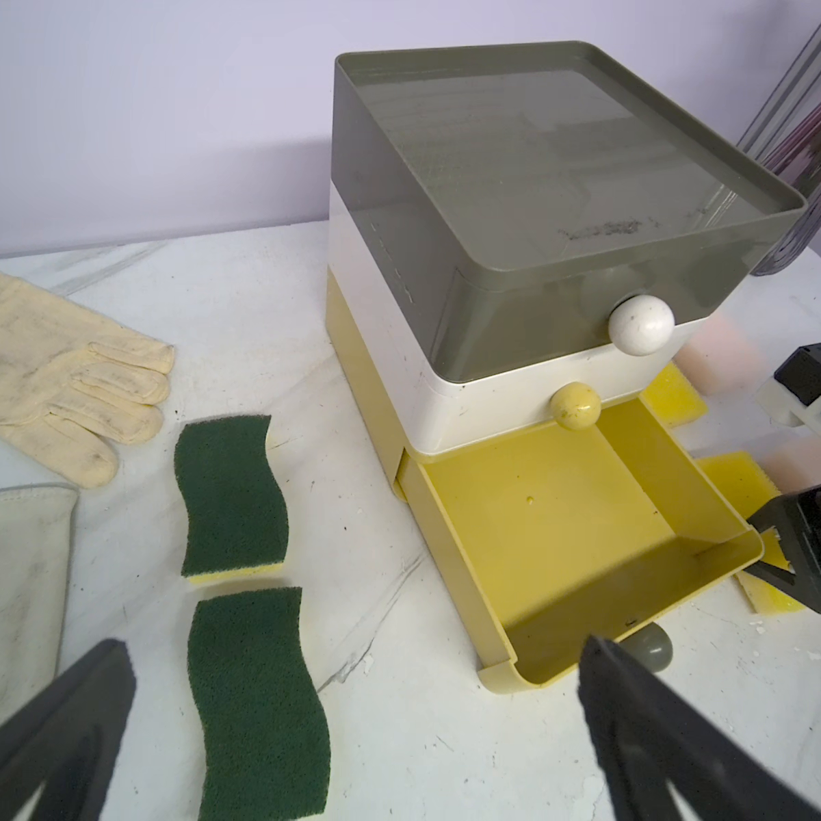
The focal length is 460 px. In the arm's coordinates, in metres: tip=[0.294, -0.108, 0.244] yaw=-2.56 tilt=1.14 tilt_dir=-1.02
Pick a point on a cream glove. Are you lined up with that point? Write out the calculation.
Cream glove: at (14, 360)
Where the gripper would land if lowered vertically: (331, 744)
Error right in the image ≈ -0.283 m
Error up in the image ≈ 0.252 m
Image right, in the arm's axes = (cos(yaw), sin(yaw)) = (cos(-2.56), sin(-2.56)) = (-0.836, -0.549)
Image up, in the arm's axes = (-sin(yaw), cos(yaw)) = (0.549, -0.836)
Move = error right · image right + error up · image up = -0.283 · (-0.836, -0.549) + 0.252 · (0.549, -0.836) = (0.375, -0.055) m
New position = tip + move = (0.294, -0.108) + (0.375, -0.055) = (0.669, -0.163) m
Distance to move = √(0.375² + (-0.055)²) = 0.379 m
Lined up (within 0.02 m)? 0.379 ≥ 0.02, so no
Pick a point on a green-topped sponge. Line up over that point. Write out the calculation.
Green-topped sponge: at (251, 685)
Where the gripper would land if lowered vertically: (331, 744)
Error right in the image ≈ -0.049 m
Error up in the image ≈ 0.026 m
Image right, in the arm's axes = (cos(yaw), sin(yaw)) = (cos(-2.56), sin(-2.56)) = (-0.836, -0.549)
Image up, in the arm's axes = (-sin(yaw), cos(yaw)) = (0.549, -0.836)
Move = error right · image right + error up · image up = -0.049 · (-0.836, -0.549) + 0.026 · (0.549, -0.836) = (0.055, 0.005) m
New position = tip + move = (0.294, -0.108) + (0.055, 0.005) = (0.349, -0.103) m
Distance to move = √(0.055² + 0.005²) = 0.055 m
Lined up already (within 0.02 m)? 0.055 ≥ 0.02, so no
